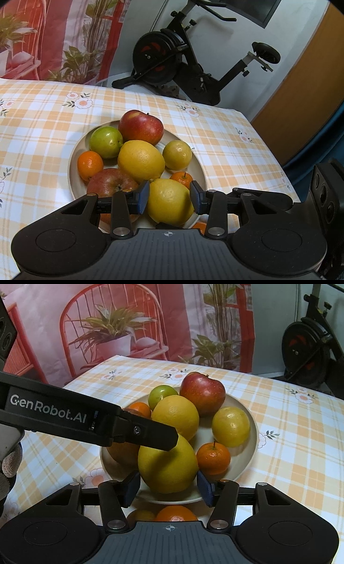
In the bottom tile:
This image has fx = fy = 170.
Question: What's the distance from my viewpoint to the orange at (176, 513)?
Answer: ~5.0 inches

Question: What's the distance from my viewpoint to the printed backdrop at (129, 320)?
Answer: ~22.8 inches

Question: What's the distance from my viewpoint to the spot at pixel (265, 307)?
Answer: ~38.2 inches

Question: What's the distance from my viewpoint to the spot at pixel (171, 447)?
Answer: ~5.0 inches

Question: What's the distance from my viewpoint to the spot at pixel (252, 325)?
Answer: ~29.5 inches

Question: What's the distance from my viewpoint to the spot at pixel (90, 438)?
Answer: ~2.7 inches

